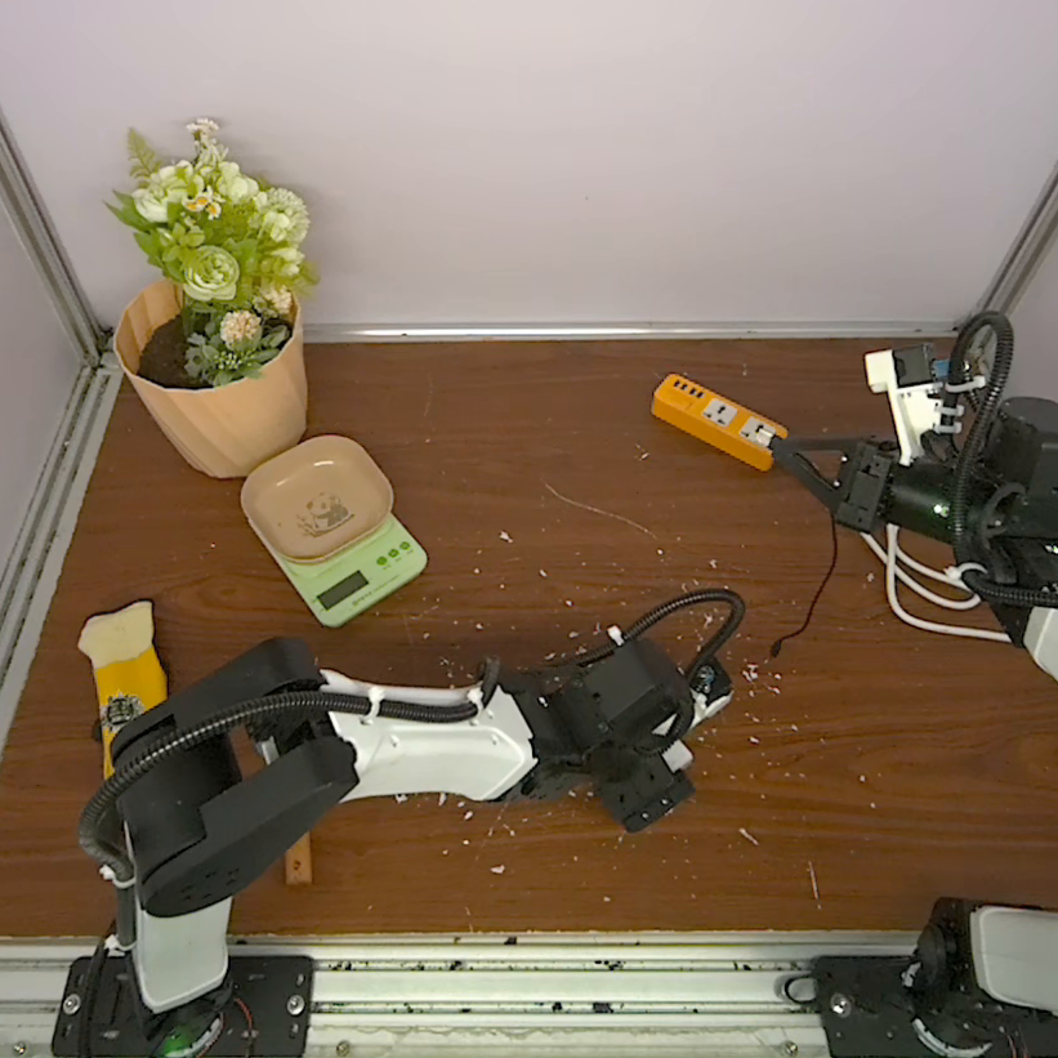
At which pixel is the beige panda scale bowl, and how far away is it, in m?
(317, 495), 1.029 m
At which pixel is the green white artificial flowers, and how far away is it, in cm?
(233, 248), 94.0 cm
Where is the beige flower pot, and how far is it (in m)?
(258, 424), 0.992 m
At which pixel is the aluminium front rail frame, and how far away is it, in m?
(383, 1005), 0.766 m
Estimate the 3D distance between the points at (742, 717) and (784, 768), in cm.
5.8
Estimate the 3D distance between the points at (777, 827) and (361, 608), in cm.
44.6
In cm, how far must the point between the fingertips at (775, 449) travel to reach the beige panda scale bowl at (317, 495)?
49.4
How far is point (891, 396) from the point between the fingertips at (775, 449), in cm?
10.8
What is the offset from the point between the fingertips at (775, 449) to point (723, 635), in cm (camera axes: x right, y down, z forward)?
-5.9, 14.5, -6.0
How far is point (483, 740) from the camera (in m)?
0.587
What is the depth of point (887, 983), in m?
0.752
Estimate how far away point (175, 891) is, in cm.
45.9
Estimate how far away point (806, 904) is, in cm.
80.1
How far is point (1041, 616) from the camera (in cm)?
58.5
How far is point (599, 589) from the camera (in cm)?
99.6
